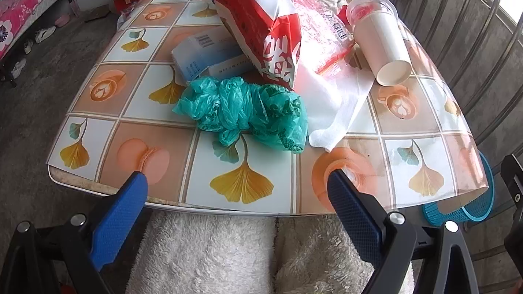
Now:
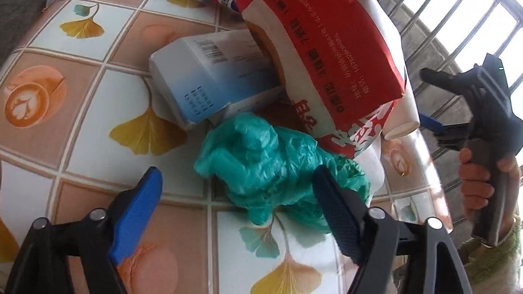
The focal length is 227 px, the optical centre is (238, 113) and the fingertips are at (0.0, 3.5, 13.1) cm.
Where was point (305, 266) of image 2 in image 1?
[258, 174]
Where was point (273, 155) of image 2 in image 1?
[211, 93]
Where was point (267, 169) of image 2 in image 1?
[205, 101]
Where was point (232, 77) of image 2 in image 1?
[214, 52]
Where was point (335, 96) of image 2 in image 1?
[254, 46]
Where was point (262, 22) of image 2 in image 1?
[223, 15]
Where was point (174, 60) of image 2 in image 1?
[182, 50]
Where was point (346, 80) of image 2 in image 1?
[254, 34]
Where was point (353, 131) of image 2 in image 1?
[268, 66]
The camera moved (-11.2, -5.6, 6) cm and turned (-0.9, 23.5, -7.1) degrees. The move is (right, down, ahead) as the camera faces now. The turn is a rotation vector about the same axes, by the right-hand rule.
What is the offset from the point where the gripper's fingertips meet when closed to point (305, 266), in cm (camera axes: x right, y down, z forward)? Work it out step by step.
In image 1: (258, 174)
Lens distortion: too large to triangulate
Depth ~ 12.3 cm
Right of the camera ~ 4.5 cm
Down from the camera ~ 10.4 cm
From the fingertips = (right, down, depth) - fingertips = (4.5, 10.4, 12.3) - (0.0, 3.5, 13.1) = (4.5, 6.9, -0.8) cm
Between the fingers? no
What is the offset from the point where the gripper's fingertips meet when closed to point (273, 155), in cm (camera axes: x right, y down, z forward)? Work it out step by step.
In image 1: (211, 93)
Lens distortion: small
With the camera's turn undone = (211, 93) rotated by (0.9, -23.5, 7.1) degrees = (109, 76)
Shift in x = 109 - 273 = -164 px
Pixels from centre = 109 - 238 = -129 px
Depth = (focal length * move right - pixels from centre * move ahead) / shift = (227 * (-11.2) - (-129) * 6) / (-164) = (-2542.4 - (-774)) / (-164) = -1768.4 / (-164) = 10.8 cm
Right of the camera = (x - centre x) * depth / focal length = (273 - 238) * 10.8 / 227 = 1.7 cm
Down from the camera = (y - centre y) * depth / focal length = (155 - 113) * 10.8 / 227 = 2.0 cm
From the fingertips = (right, down, depth) - fingertips = (1.7, 2.0, 10.8) - (0.0, 3.5, 13.1) = (1.7, -1.5, -2.3) cm
Between the fingers? no
